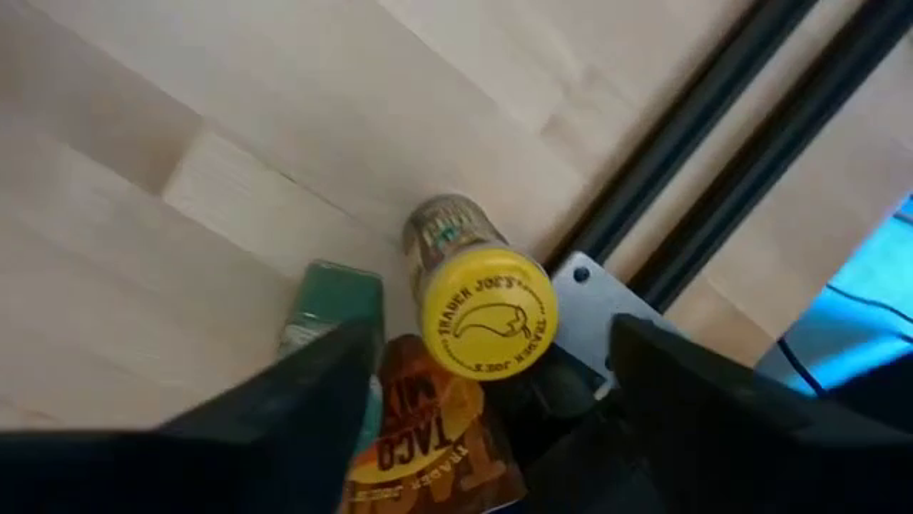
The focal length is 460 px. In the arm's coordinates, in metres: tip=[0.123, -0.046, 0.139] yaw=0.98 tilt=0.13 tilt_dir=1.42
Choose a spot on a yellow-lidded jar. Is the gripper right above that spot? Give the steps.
Yellow-lidded jar: at (482, 291)
Where the gripper would land: (470, 267)
Gap right in the image ≈ 0.004 m
Gap up in the image ≈ -0.007 m
Image right, in the arm's axes = (cos(yaw), sin(yaw)) = (cos(0.98), sin(0.98)) = (0.557, 0.830)
Image up, in the arm's axes = (-sin(yaw), cos(yaw)) = (-0.830, 0.557)
Move = gap right × image right + gap up × image up = 0.004 × (0.557, 0.830) + (-0.007) × (-0.830, 0.557) = (0.008, -0.001) m
New position = tip + move = (0.123, -0.046) + (0.008, -0.001) = (0.131, -0.047) m
Distance to move = √(0.008² + (-0.001)²) = 0.008 m
Lined up (within 0.02 m)? 0.008 < 0.02, so yes
